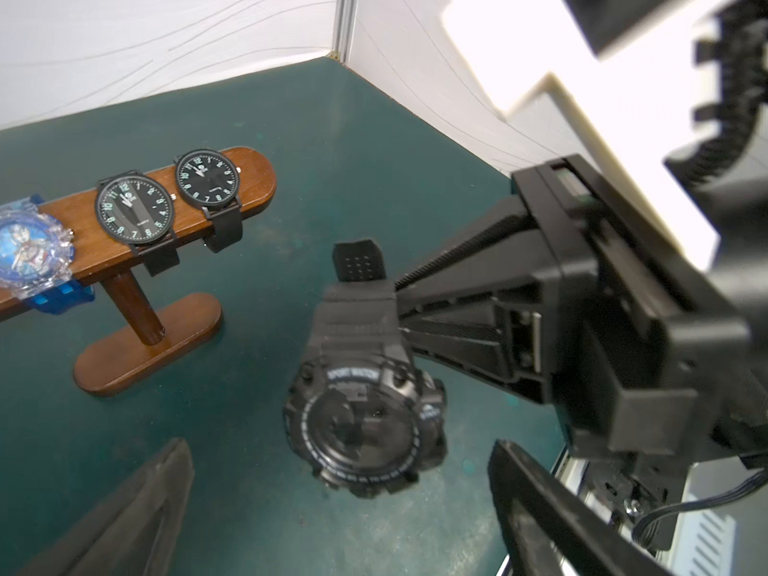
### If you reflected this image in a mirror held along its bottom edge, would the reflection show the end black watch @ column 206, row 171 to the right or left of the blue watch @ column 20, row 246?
right

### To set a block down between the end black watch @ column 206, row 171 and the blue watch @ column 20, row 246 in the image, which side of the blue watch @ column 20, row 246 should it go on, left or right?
right

